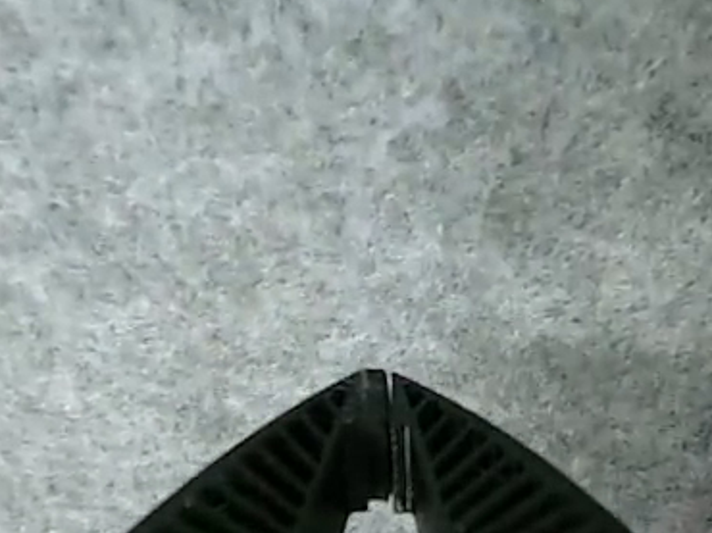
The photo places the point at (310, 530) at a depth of 103 millimetres.
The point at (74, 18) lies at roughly 130 millimetres from the camera.
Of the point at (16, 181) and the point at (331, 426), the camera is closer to the point at (331, 426).
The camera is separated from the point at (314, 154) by 137 millimetres.
